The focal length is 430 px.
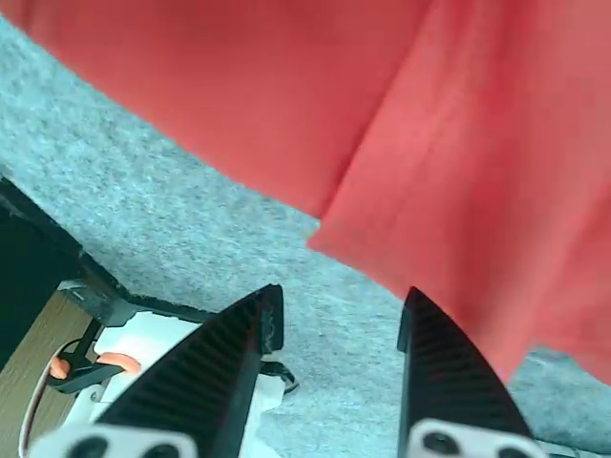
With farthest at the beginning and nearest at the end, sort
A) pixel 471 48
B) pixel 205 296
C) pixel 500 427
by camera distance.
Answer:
pixel 205 296 > pixel 471 48 > pixel 500 427

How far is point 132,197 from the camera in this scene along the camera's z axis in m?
0.17

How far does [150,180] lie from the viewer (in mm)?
156

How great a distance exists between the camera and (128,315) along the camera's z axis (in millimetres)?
231

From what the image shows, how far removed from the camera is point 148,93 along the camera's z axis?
0.423ft

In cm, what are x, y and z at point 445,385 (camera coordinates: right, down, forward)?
(2.8, 3.3, 9.1)

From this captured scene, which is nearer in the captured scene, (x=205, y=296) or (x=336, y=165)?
(x=336, y=165)

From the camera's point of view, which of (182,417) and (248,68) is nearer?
(182,417)

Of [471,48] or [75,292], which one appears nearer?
[471,48]

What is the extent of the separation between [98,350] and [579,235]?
0.786ft

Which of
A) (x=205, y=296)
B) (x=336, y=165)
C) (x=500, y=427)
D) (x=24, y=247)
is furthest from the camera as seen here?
(x=205, y=296)

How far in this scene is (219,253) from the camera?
18.2cm

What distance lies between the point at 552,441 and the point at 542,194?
0.21 metres

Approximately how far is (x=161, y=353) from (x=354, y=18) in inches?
7.67

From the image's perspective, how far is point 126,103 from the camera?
13.3 centimetres

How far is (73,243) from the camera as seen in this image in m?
0.19

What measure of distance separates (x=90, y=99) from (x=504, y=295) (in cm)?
15.6

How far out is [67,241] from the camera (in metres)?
0.19

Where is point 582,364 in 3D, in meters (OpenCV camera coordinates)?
(0.114, 0.057, 0.183)

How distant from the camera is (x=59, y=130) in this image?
146 millimetres

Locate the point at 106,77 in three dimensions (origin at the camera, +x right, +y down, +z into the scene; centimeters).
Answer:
(-6.1, -4.5, 12.8)

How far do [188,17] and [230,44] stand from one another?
0.01m

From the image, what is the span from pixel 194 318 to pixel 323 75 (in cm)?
15.4
